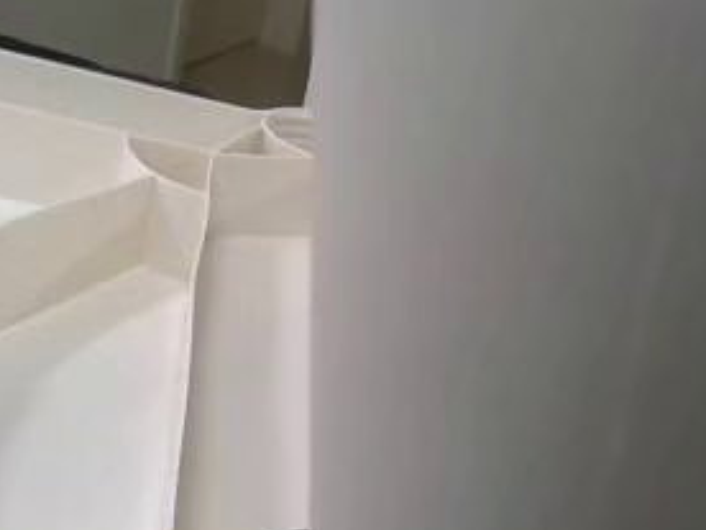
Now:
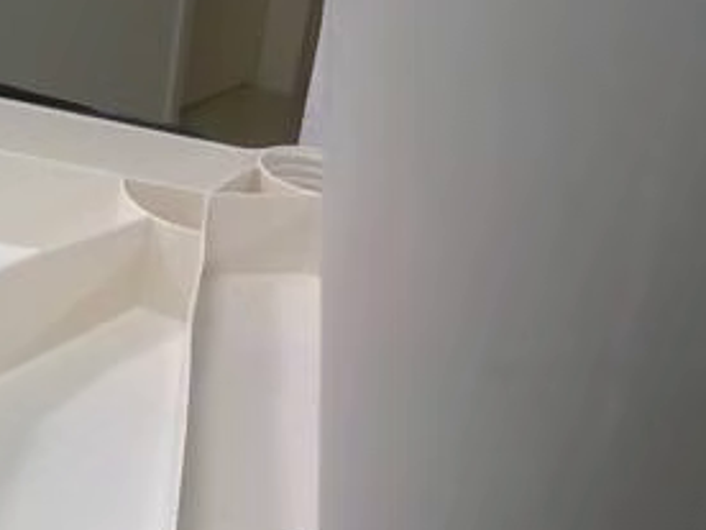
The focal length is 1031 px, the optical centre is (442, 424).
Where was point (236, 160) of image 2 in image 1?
[241, 120]
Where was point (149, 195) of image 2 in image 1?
[152, 153]
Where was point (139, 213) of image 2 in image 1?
[142, 171]
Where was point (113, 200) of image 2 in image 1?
[117, 158]
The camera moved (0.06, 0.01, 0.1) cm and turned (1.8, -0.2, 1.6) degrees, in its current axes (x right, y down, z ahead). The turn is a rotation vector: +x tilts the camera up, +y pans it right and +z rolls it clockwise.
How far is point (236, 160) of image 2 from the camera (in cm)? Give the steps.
In image 1: (241, 120)
Lens distortion: small
Without the rotation = (241, 120) rotated by (-1.8, 0.2, -1.6) degrees = (239, 161)
Shift in x = 239 - 236 = 3 px, too small to triangulate
Estimated depth ~ 34.5 cm
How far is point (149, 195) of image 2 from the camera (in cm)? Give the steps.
In image 1: (152, 153)
Lens distortion: small
Without the rotation = (152, 153) rotated by (-1.8, 0.2, -1.6) degrees = (151, 196)
Shift in x = 151 - 149 = 2 px, too small to triangulate
Estimated depth ~ 30.2 cm
